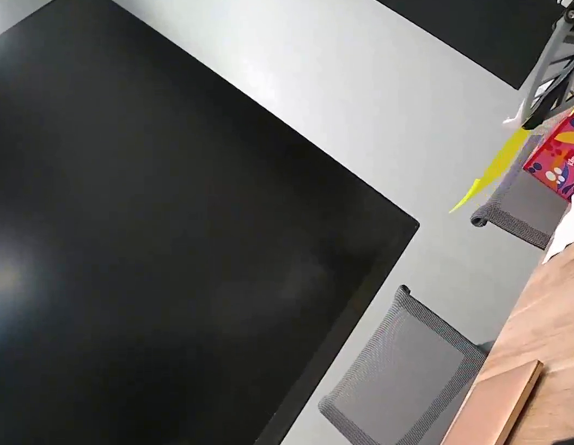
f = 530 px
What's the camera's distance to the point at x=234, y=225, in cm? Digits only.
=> 40.1
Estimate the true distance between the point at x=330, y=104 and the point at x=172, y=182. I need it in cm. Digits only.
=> 186.5
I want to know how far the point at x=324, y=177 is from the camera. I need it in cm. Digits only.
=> 44.0
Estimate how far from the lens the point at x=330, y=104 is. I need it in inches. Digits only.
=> 86.5
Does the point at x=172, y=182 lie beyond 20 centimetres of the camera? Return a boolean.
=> True
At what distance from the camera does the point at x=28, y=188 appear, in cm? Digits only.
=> 38.0
